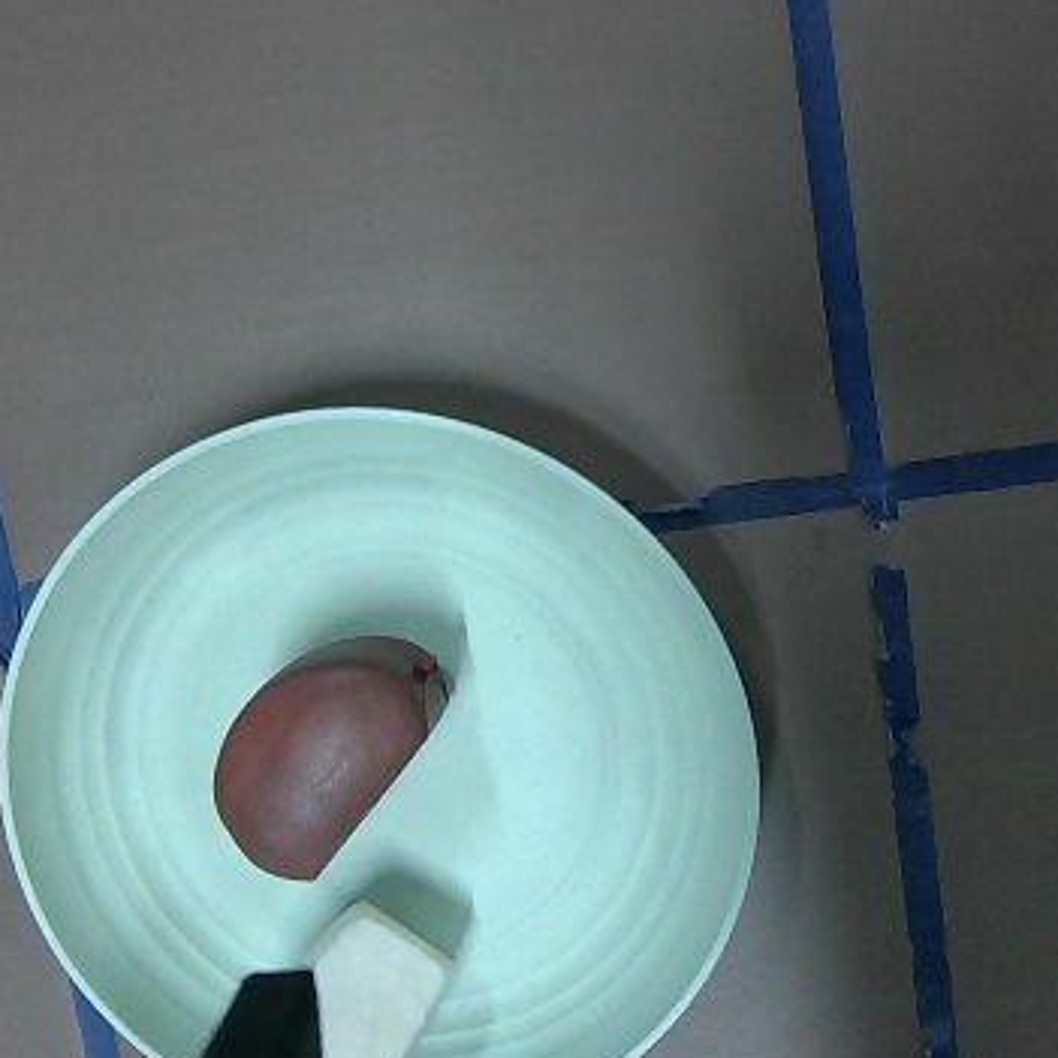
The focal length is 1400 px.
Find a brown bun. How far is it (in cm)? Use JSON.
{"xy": [324, 767], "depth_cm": 35.4}
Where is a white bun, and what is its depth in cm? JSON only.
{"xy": [384, 999], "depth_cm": 38.6}
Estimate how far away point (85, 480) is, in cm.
40.8
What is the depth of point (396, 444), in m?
0.379
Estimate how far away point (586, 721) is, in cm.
39.3
